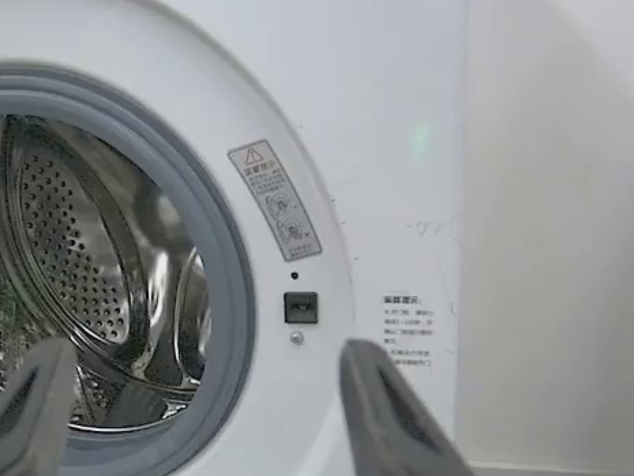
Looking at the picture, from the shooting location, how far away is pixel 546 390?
95.8 cm

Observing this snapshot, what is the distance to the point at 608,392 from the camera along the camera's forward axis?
947 millimetres

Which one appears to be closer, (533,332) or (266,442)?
(266,442)

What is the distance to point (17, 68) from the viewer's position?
1.457ft

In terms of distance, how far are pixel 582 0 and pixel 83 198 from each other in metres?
0.63

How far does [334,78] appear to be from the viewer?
39.9 cm

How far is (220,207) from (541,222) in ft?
1.90

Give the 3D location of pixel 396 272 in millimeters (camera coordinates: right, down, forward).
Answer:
(46, 21, 419)

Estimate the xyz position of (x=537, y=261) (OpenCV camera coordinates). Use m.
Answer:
(0.278, 0.032, 0.923)

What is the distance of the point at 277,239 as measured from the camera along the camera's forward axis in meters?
0.44

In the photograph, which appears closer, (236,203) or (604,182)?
(236,203)

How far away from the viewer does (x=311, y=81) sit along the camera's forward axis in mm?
401

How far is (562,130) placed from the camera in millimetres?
886

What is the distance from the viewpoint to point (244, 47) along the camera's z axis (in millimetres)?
401

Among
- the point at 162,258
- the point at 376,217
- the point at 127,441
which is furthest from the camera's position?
the point at 162,258

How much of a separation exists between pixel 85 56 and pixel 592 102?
646 mm

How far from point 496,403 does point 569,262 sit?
0.703ft

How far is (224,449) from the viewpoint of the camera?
19.14 inches

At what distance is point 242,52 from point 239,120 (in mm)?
44

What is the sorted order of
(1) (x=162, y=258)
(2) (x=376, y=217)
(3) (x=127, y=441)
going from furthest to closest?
(1) (x=162, y=258) > (3) (x=127, y=441) > (2) (x=376, y=217)

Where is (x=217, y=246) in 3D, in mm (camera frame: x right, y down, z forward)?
(-67, 5, 447)

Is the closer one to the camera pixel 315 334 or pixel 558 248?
pixel 315 334

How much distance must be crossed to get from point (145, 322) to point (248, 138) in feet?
1.70
